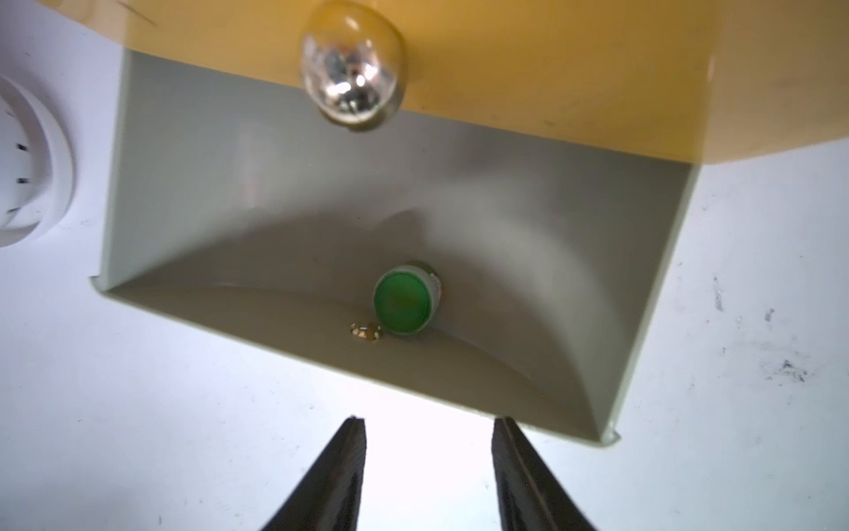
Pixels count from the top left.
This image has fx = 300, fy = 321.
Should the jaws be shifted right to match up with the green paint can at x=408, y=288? No
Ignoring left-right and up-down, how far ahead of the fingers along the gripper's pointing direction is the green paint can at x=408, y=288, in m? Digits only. 0.068
